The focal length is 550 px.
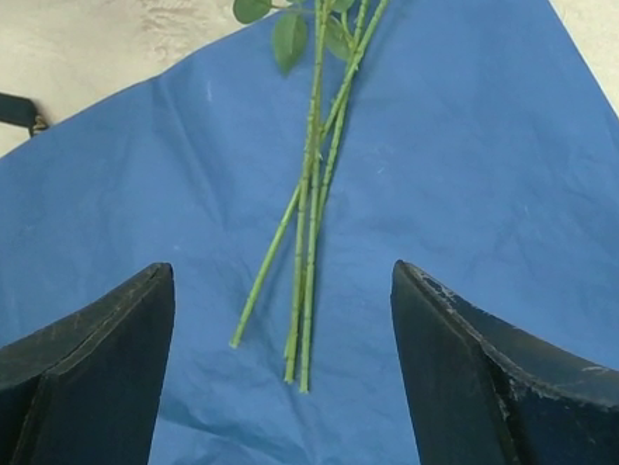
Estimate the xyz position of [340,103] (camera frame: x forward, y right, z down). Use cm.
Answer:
(38.1, 2.1, -9.0)

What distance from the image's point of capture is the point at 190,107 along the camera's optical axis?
41.3cm

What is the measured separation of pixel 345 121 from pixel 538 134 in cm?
12.7

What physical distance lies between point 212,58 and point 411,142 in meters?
0.163

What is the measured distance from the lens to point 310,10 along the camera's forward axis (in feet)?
1.254

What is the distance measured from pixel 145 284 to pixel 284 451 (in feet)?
0.990

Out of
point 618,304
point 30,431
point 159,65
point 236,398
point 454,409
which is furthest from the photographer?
point 159,65

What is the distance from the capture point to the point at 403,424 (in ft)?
1.228

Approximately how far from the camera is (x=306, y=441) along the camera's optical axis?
38.7 cm

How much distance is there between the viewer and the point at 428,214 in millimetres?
375

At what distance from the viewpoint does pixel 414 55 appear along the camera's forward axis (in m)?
0.382

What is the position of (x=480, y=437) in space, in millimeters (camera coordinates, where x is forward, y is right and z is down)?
(84, 25, 30)

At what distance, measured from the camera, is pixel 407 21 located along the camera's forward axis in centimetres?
38.3

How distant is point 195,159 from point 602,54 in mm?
286

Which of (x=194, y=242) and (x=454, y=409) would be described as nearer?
(x=454, y=409)

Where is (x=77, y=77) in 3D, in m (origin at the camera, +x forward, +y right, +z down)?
(0.441, -0.191, -0.127)

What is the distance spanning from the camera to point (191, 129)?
412 millimetres

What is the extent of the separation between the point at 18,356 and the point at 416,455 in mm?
336

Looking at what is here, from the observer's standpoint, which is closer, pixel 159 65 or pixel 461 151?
pixel 461 151

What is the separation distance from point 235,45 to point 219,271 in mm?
169

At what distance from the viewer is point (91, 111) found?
0.422 meters

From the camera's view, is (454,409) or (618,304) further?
(618,304)

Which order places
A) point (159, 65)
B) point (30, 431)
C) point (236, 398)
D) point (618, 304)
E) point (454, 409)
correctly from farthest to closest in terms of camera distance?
point (159, 65), point (236, 398), point (618, 304), point (454, 409), point (30, 431)
